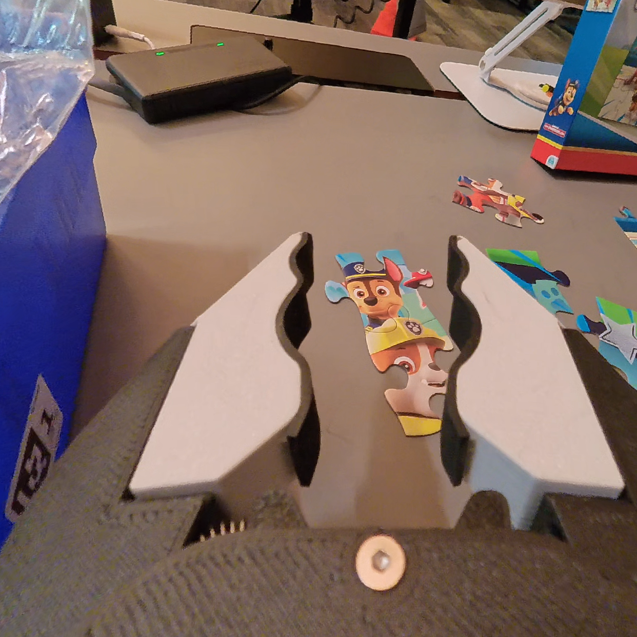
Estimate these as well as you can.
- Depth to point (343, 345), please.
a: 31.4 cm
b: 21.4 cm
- b
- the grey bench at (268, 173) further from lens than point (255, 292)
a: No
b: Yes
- b
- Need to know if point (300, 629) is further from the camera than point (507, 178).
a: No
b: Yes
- a
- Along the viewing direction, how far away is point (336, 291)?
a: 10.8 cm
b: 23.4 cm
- b
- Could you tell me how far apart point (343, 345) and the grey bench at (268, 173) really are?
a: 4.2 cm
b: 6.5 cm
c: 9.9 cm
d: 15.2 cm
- d
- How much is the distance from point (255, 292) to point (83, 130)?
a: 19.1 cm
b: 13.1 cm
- b
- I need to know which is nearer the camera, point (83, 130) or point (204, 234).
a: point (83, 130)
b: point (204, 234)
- a
